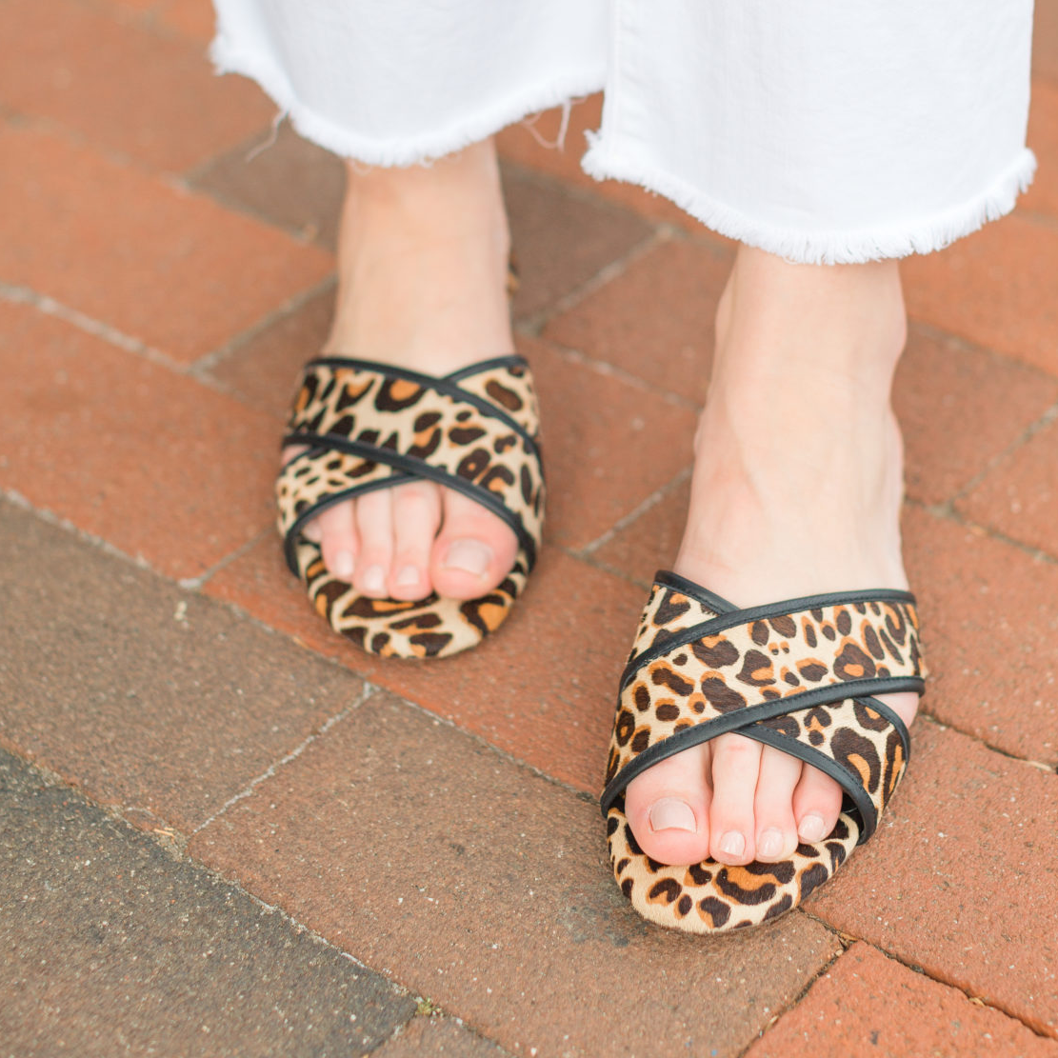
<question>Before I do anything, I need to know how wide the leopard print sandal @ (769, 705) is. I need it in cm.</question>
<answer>Just about 9.4 centimeters.</answer>
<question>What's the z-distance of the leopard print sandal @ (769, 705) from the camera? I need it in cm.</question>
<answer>That's 96.1 centimeters.</answer>
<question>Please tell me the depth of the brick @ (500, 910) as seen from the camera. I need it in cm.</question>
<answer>It's roughly 94.0 centimeters from the lens.</answer>
